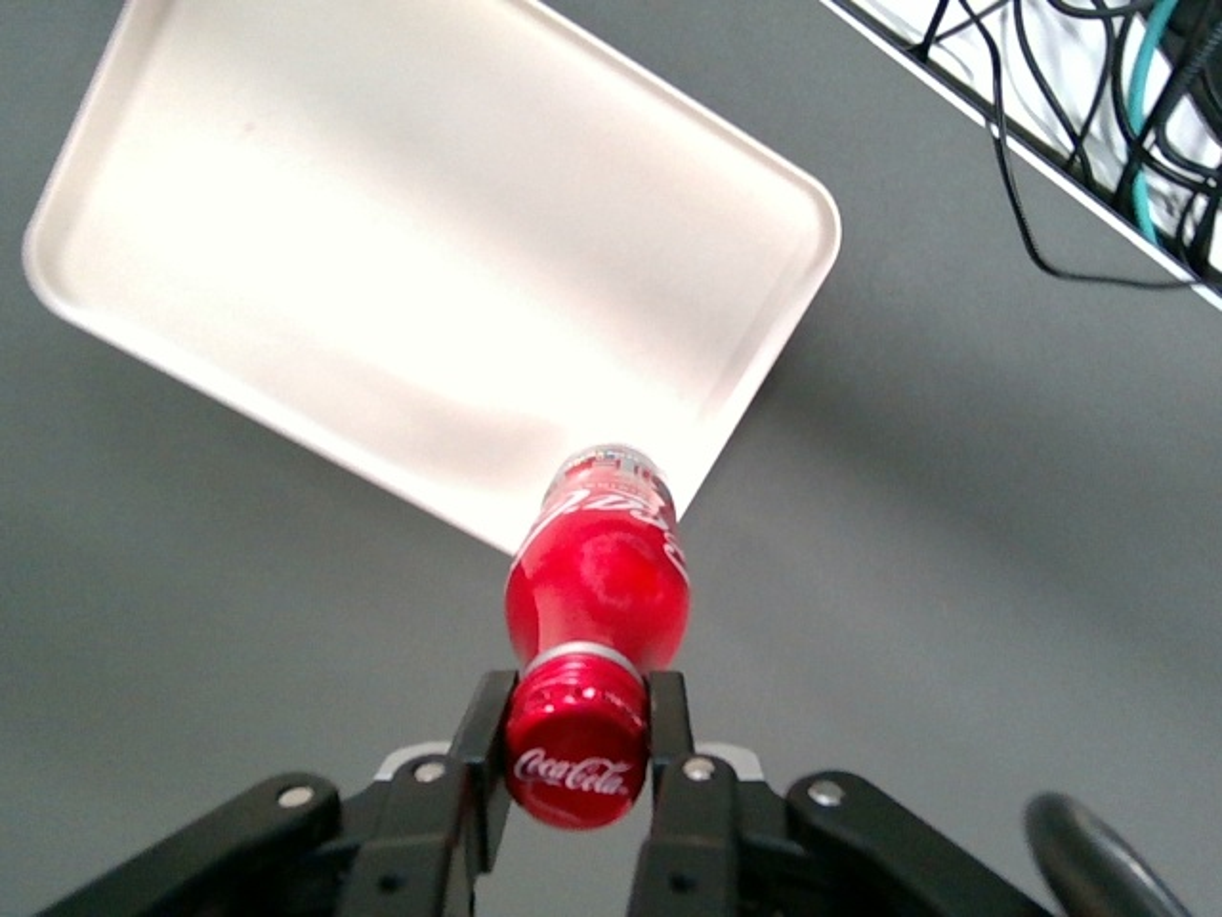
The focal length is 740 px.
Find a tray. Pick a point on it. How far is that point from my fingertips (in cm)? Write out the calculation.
Where the fingertips would meet: pixel (573, 712), depth: about 15.5 cm
Tray: pixel (344, 247), depth: about 38.7 cm
Forward = object depth - fingertip depth = 38.7 - 15.5 = 23.2 cm
Right of the fingertips: about -13.5 cm
Down from the fingertips: about -16.5 cm
Distance = sqrt(forward^2 + right^2 + down^2) = sqrt(23.2^2 + (-13.5)^2 + (-16.5)^2) = 31.5 cm
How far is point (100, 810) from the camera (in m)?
0.436
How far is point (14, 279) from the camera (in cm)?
38.0
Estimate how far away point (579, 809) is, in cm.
13.4
